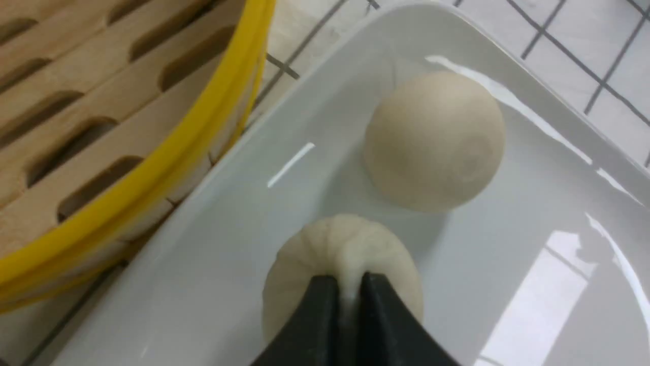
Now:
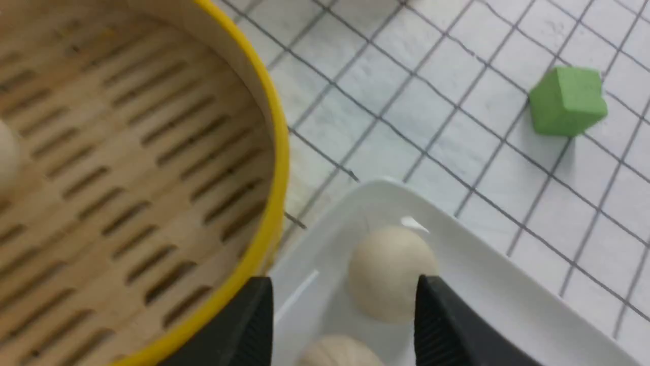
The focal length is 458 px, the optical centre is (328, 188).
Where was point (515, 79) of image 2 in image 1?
out of view
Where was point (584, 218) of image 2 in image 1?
out of view
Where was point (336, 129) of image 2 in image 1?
out of view
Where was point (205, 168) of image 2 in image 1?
out of view
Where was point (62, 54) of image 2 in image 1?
out of view
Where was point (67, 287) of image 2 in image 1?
out of view
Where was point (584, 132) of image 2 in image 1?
out of view
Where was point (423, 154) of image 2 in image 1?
out of view
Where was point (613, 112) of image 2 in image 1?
out of view
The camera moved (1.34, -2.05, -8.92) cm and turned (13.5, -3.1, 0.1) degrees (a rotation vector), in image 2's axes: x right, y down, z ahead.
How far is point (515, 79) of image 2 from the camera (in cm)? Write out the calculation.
Match in image 1: out of view, so can't triangulate
Depth ~ 35.0 cm
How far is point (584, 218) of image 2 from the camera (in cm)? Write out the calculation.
Match in image 1: out of view, so can't triangulate
Depth ~ 31.9 cm
